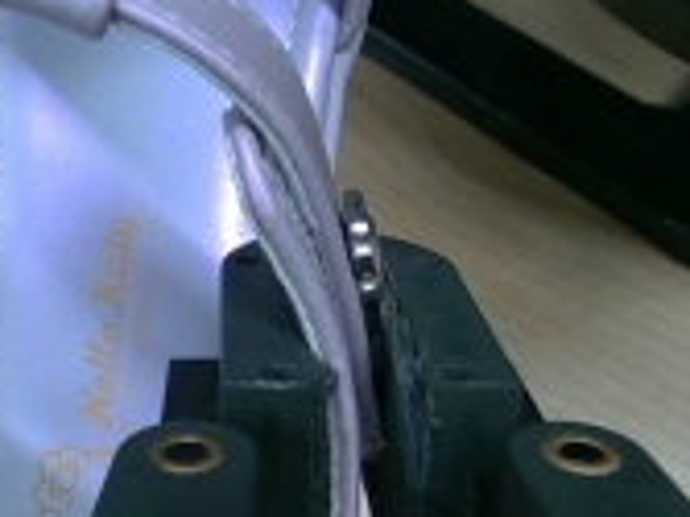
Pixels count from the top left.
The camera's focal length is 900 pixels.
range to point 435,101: 27.2 cm
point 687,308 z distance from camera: 24.6 cm
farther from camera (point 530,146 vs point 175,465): point 530,146
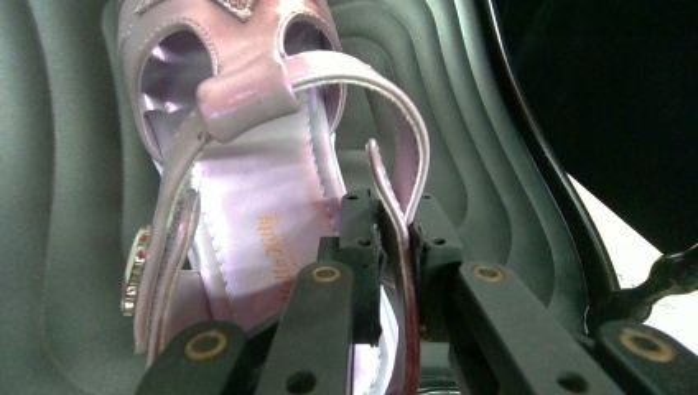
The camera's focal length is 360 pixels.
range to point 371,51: 18.9 cm
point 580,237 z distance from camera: 18.3 cm
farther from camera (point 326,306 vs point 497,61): point 497,61
